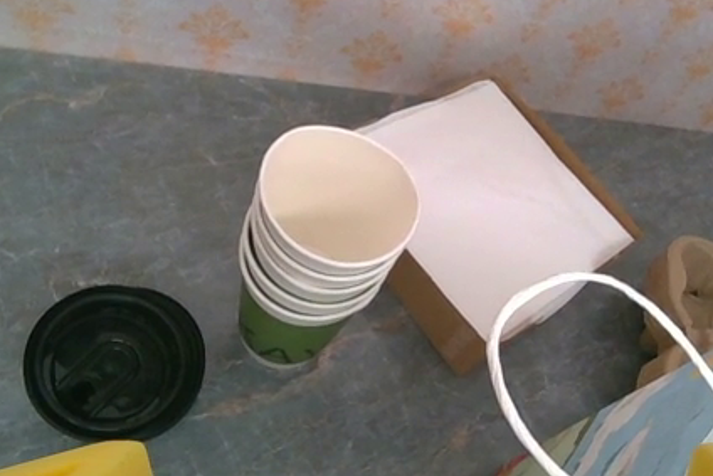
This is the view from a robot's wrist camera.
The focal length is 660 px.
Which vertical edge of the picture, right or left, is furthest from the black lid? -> right
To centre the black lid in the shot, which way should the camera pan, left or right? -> left
